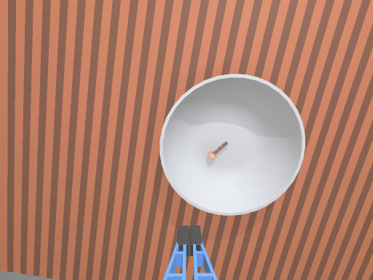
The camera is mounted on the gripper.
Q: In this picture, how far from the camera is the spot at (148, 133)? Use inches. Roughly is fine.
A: 8
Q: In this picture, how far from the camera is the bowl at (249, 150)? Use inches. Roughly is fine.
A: 8
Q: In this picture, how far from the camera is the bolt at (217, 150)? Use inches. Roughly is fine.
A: 8
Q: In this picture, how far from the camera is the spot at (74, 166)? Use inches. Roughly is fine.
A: 9
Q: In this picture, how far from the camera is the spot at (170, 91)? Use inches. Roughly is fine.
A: 8
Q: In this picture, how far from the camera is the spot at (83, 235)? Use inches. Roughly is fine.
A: 9
